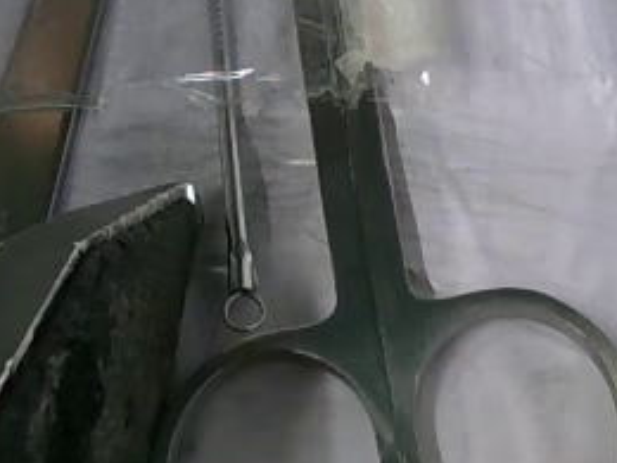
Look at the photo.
**Question:** Taking depth into account, what's the distance between the thin probe located at (224, 74) and the flat metal handle located at (53, 74)? No need to be exact.
**Answer:** Just about 21 millimeters.

**Question:** Is the gap between the camera and the flat metal handle located at (53, 74) smaller than 60 millimeters? True or false?
**Answer:** false

**Question:** what depth is the thin probe located at (224, 74) at
No need to be exact.
**Answer:** The depth is 117 millimeters.

**Question:** Work out how far point (490, 65) is from point (366, 259). No need to be exact.
**Answer:** It's about 31 millimeters.

**Question:** Estimate depth: point (285, 252). No need to be exact.
**Answer:** I'd estimate 103 millimeters.

**Question:** What's the distance from my viewpoint to point (366, 259)? No need to be exact.
**Answer:** I'd say 100 millimeters.

